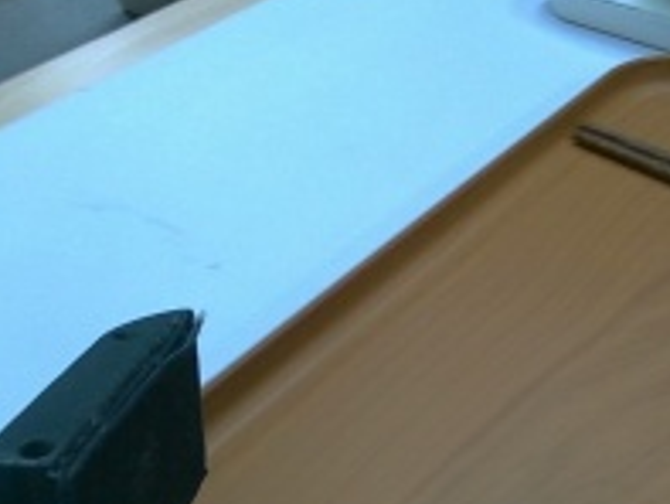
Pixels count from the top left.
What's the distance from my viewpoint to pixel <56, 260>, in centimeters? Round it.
29
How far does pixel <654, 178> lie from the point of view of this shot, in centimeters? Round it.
27
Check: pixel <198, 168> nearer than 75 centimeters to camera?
Yes.
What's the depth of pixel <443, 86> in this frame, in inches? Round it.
14
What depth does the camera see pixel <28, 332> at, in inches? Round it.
10
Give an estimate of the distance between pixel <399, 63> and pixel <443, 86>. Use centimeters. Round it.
3
